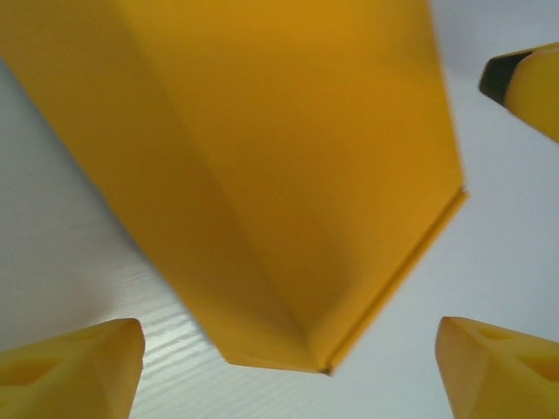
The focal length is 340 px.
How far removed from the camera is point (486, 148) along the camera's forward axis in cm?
25.1

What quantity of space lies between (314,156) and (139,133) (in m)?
0.043

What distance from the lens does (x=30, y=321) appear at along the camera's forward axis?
9.1 cm

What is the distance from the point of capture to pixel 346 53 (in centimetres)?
9.5

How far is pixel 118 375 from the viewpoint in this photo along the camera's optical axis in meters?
0.082

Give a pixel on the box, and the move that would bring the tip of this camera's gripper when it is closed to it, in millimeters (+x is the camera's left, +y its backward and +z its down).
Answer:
(262, 157), offset (5, 13, -47)

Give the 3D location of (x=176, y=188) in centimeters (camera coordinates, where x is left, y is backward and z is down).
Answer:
(2.3, -8.0, -0.5)

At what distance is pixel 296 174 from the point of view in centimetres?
8.7

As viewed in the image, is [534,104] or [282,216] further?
[534,104]

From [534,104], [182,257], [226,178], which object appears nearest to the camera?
[226,178]

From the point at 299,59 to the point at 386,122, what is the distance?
0.039m

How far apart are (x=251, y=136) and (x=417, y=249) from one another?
82 millimetres

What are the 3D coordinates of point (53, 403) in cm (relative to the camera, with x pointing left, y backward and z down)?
(4.0, -6.0, 3.4)

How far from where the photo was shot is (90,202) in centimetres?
9.6

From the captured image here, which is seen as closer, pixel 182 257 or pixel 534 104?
pixel 182 257

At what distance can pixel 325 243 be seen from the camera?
9.5 centimetres

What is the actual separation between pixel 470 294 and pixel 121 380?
0.853 feet

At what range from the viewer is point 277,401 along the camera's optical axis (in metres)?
0.150
